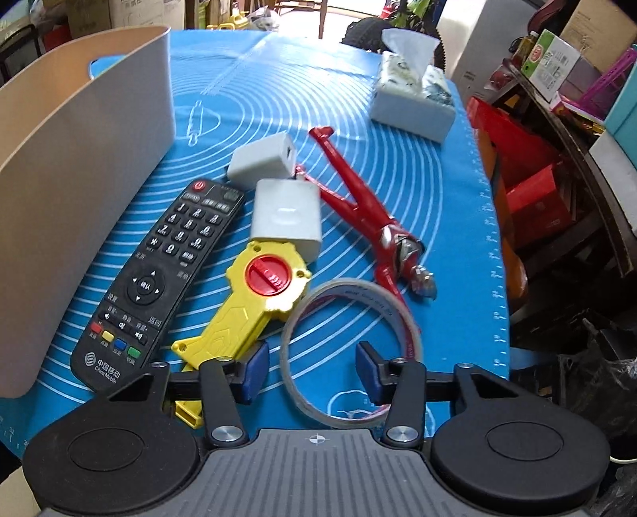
How much is the distance from the bin at column 80, row 191 to the red dial at column 268, row 275? Reply in plain English. Around 12.8 cm, point to point.
In three-dimensional space, how far apart are the blue mat at column 278, row 92 and the black remote at column 159, row 278? Reply in plain English. I'd say 26.3 cm.
Judging from the image, how far is the tissue box at column 412, row 103 from the point at column 504, row 75? Reply in plain English. roughly 101.5 cm
